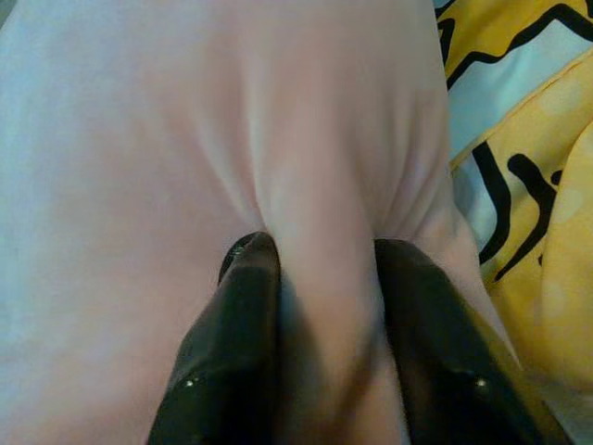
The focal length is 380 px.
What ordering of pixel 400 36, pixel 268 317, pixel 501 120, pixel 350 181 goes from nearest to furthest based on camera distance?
1. pixel 268 317
2. pixel 350 181
3. pixel 400 36
4. pixel 501 120

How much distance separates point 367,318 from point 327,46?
0.218 ft

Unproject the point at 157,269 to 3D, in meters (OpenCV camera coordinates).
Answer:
(-0.037, 0.013, 0.102)

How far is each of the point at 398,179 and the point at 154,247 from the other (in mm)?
70

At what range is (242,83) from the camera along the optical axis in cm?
9.9

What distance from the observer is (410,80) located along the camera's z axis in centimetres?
11.1

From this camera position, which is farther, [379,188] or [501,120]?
[501,120]

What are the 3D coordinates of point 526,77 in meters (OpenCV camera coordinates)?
(0.097, -0.060, 0.157)

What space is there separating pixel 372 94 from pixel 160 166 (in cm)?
6.0

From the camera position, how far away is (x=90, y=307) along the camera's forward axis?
0.104m

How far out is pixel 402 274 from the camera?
7.4 cm

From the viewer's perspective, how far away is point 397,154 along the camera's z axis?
106 mm

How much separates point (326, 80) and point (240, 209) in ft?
0.128

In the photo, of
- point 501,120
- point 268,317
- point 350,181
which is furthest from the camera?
point 501,120

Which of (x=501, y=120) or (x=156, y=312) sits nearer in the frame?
(x=156, y=312)

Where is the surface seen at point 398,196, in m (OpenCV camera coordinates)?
(0.029, -0.007, 0.105)

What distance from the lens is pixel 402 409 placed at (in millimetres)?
71

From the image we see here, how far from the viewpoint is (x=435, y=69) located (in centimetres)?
13.5

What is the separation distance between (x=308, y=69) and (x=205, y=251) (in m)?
0.054

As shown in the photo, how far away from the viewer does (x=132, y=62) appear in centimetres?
10.7

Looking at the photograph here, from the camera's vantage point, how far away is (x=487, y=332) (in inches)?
2.53

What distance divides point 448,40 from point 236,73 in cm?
13.9

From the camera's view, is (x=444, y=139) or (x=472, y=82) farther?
(x=472, y=82)
